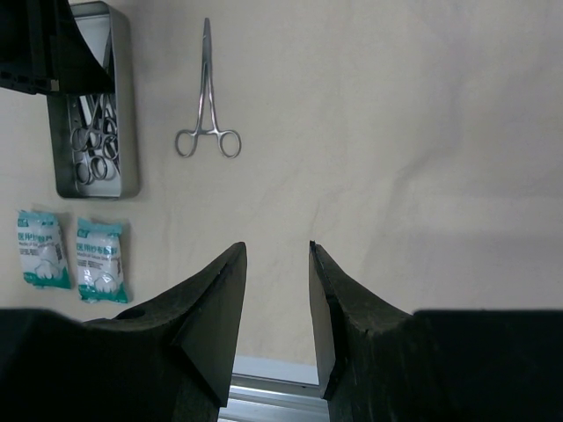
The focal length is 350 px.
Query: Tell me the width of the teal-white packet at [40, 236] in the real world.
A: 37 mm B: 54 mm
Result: B
